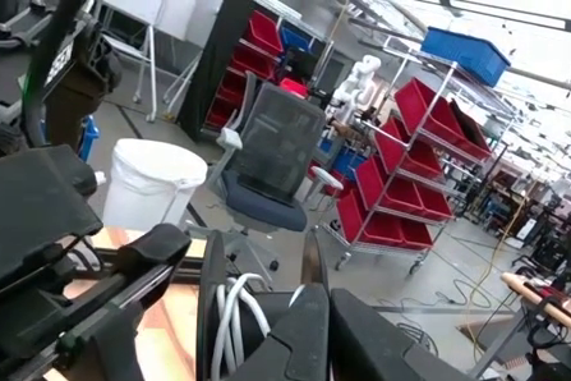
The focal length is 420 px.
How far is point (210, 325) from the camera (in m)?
0.115
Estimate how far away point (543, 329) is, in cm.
247.6
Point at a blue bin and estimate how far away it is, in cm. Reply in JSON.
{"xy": [473, 51], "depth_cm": 277.9}
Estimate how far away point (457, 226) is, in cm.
548.5
